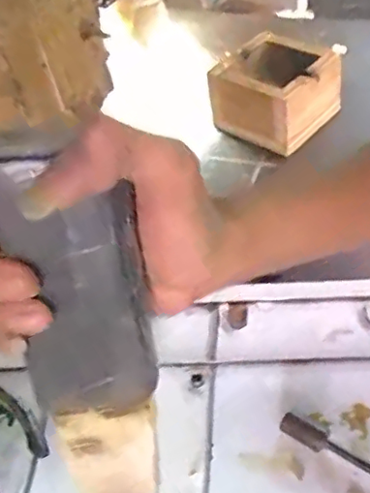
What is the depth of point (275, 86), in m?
0.695
